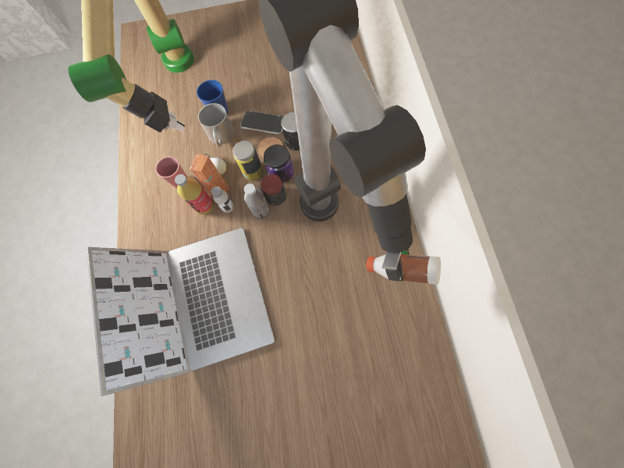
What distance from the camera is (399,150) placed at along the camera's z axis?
1.412 ft

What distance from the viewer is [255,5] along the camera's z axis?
135.9 cm

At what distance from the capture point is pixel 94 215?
79.82 inches

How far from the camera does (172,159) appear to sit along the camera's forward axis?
102.8cm

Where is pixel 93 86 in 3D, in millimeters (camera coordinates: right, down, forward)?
(-522, -353, 807)

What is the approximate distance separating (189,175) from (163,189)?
95 millimetres

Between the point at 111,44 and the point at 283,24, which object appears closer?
the point at 283,24

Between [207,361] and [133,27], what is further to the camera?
[133,27]

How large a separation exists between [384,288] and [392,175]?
57.1 cm

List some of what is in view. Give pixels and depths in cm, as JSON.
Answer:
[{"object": "cup", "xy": [211, 93], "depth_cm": 115.9}, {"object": "bottle", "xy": [193, 194], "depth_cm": 95.7}, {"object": "box", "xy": [207, 173], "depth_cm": 93.9}]

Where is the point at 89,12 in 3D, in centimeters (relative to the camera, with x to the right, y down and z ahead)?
(-52.8, -52.4, 80.2)

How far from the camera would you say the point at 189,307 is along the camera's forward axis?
968mm

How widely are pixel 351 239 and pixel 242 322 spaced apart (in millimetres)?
394

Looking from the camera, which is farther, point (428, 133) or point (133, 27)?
point (133, 27)

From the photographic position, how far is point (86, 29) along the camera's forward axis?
2.635 ft

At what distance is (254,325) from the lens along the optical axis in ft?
3.088

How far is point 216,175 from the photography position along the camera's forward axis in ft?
3.248

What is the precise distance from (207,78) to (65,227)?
1431 mm
